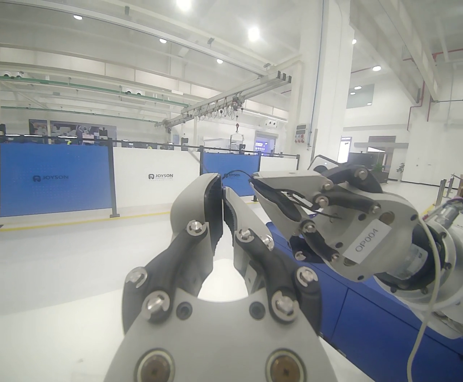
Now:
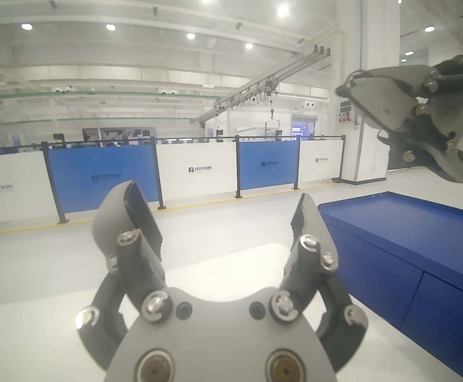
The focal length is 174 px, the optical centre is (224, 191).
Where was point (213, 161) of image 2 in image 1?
[176, 169]
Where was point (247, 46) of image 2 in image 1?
[218, 61]
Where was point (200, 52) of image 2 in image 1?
[171, 58]
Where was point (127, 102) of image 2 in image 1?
[86, 97]
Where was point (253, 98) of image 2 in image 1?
[220, 111]
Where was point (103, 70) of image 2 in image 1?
[62, 60]
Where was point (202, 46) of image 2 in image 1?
[173, 52]
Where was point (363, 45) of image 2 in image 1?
[319, 76]
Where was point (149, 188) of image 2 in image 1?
[102, 193]
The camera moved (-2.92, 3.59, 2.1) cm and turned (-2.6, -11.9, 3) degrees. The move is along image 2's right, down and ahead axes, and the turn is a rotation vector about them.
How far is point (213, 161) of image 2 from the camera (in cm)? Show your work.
Match in image 1: (176, 169)
Lens distortion: small
Without the rotation = (176, 169) rotated by (2.6, 11.9, -3) degrees = (212, 163)
Disparity in y = 163 − 161 = 2 px, too small to triangulate
Depth by eye ≈ 308.3 cm
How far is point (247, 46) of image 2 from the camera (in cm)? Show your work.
Match in image 1: (218, 61)
Lens distortion: too large to triangulate
Depth by eye ≈ 436.8 cm
